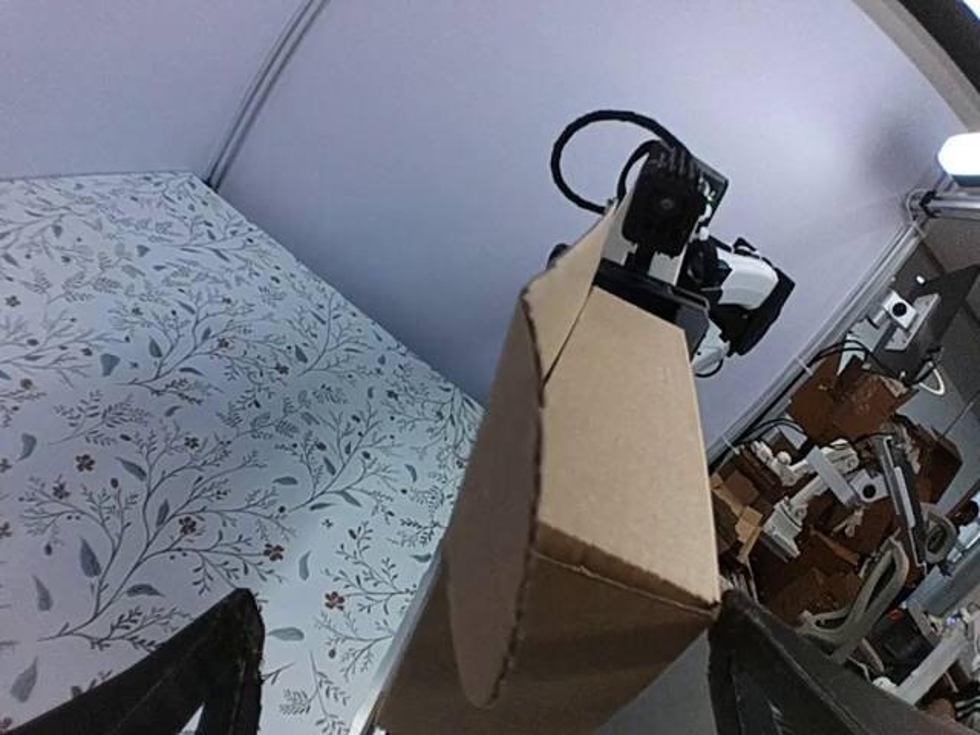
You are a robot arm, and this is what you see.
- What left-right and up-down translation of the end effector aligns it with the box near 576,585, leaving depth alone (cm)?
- Right 1.6 centimetres, up 1.3 centimetres
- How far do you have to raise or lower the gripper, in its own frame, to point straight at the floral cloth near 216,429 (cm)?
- Down 15.7 centimetres
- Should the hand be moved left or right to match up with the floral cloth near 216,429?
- Left
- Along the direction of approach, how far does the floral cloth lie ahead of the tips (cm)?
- 30.9 centimetres
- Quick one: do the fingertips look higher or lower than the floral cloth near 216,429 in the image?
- Lower
